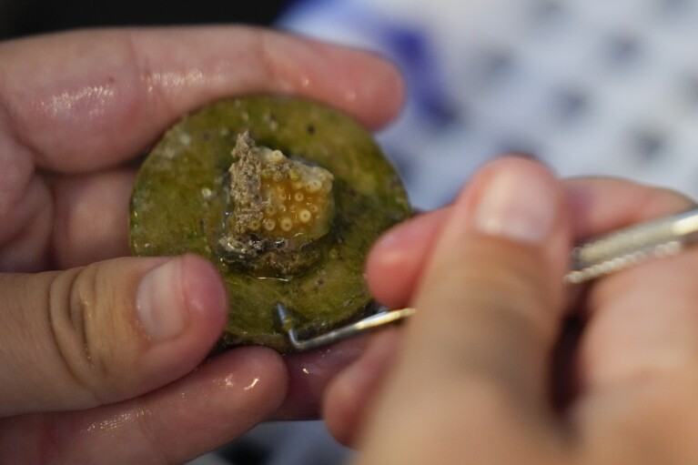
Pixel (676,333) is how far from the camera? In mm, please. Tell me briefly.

Approximately 147 millimetres.

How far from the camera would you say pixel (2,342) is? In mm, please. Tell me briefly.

It's 171 millimetres away.

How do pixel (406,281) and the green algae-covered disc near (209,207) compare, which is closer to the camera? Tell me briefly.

Pixel (406,281), it seems.

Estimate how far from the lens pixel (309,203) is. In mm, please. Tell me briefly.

Approximately 195 millimetres.

